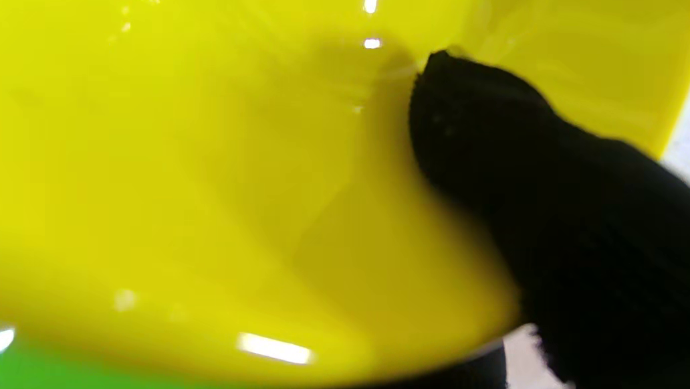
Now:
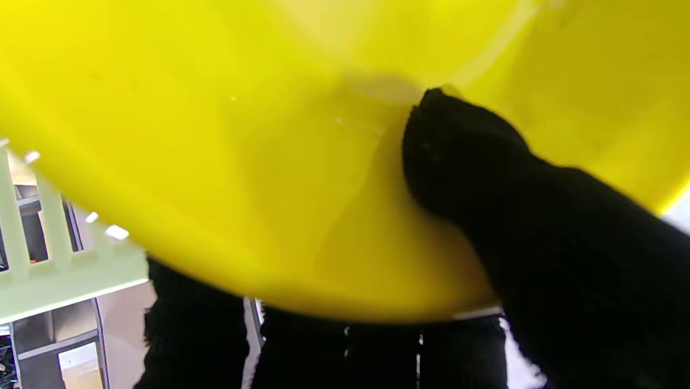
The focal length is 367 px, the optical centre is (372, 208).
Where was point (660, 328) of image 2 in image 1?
on the gripper
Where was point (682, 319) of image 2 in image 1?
on the gripper
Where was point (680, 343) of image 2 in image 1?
on the gripper
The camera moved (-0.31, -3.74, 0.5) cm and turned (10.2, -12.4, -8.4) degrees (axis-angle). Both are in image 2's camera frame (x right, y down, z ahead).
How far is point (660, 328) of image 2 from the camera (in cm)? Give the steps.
Same point in image 1: it moves with the camera, so can't triangulate
Depth by eye ≈ 4.6 cm
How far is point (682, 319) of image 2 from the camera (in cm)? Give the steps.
Same point in image 1: it moves with the camera, so can't triangulate
Depth by eye ≈ 4.5 cm
